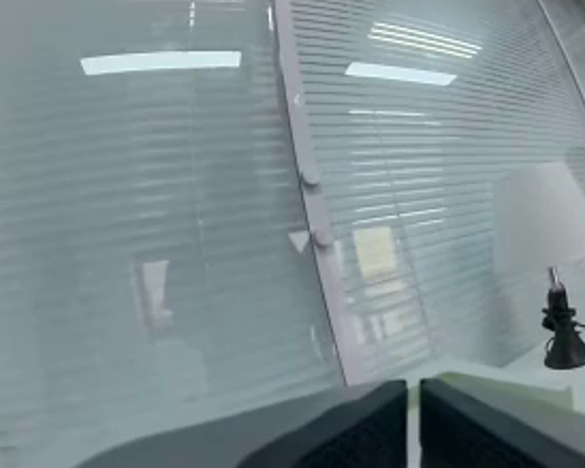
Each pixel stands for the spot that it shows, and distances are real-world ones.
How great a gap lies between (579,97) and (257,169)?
3.573ft

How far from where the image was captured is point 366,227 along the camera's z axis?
0.518m

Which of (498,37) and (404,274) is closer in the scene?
(404,274)

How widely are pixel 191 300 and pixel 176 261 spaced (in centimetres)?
5.5

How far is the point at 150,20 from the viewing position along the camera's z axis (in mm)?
518

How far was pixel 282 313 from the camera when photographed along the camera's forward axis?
472 millimetres

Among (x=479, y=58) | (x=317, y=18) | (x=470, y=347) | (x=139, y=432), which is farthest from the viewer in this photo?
(x=479, y=58)

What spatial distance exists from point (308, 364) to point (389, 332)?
0.137m

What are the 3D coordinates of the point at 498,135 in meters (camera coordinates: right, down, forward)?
(0.462, -0.238, 0.624)

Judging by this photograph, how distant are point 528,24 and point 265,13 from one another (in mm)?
897

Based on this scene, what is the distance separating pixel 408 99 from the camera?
1.925 ft

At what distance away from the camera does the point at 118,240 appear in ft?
1.488

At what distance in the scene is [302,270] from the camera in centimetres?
48.8

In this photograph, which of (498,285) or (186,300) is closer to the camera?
(186,300)

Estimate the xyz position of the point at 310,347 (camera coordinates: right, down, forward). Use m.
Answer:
(0.021, 0.165, 0.467)

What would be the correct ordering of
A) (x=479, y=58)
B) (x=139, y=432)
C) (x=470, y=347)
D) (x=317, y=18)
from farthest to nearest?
(x=479, y=58) > (x=317, y=18) > (x=470, y=347) > (x=139, y=432)

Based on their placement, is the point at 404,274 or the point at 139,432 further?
the point at 404,274

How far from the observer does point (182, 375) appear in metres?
0.433

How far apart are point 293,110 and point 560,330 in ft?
1.959

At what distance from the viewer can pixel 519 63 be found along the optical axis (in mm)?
705

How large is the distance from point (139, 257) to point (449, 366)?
466mm

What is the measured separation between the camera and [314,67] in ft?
1.828

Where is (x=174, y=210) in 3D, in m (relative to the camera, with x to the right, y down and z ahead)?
(-0.167, -0.032, 0.475)
